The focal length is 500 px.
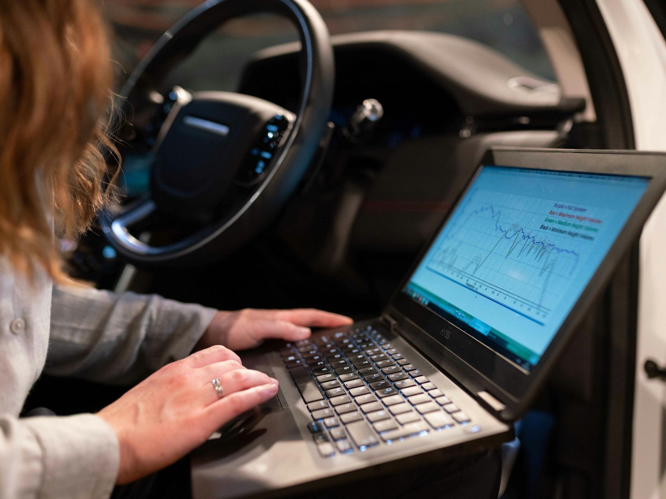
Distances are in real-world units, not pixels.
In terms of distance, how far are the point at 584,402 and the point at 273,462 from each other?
1.68 feet

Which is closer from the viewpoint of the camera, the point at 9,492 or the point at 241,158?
the point at 9,492

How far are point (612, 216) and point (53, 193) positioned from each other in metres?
0.53

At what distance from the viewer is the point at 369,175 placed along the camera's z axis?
40.7 inches

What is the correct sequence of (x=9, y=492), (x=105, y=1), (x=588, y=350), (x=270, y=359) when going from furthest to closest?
(x=588, y=350), (x=270, y=359), (x=105, y=1), (x=9, y=492)

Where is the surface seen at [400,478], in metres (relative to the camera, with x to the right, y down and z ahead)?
(0.06, 0.19, 0.41)

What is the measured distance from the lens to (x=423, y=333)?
0.57 metres

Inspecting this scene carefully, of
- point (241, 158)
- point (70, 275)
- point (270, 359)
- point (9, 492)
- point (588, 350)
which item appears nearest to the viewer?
point (9, 492)

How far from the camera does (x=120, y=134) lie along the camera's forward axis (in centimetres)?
96

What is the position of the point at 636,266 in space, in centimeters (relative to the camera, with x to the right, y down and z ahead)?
(40, 2, 66)

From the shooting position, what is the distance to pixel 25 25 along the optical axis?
334 millimetres

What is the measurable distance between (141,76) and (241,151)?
344 mm

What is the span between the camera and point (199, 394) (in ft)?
1.39

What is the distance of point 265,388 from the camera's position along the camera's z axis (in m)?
0.44

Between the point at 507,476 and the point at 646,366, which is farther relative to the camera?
the point at 646,366

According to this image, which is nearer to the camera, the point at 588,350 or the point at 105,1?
the point at 105,1

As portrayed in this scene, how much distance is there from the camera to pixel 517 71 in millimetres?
1097

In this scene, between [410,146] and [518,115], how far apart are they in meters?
0.20

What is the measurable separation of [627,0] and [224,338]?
71cm

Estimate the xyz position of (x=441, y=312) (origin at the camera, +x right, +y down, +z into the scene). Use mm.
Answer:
(122, 72, 567)

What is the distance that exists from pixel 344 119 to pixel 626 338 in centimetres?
84

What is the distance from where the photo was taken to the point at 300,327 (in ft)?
2.13

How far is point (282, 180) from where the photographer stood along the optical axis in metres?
0.71
